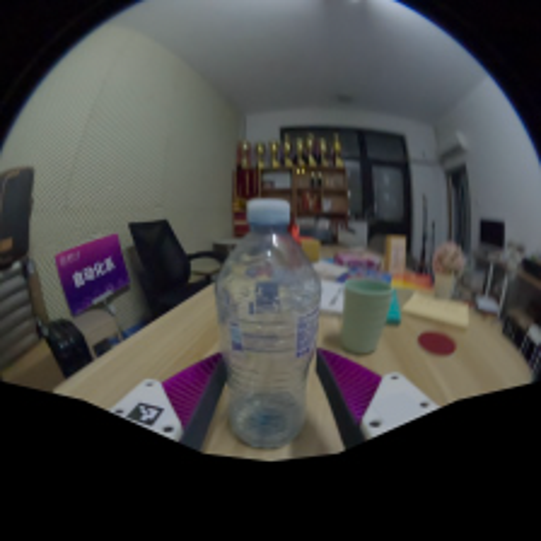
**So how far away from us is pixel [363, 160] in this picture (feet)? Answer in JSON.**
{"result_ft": 10.3}

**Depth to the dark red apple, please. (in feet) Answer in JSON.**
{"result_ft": null}

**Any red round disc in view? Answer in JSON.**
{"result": true}

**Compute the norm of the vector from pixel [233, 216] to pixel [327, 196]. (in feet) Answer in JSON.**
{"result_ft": 5.3}

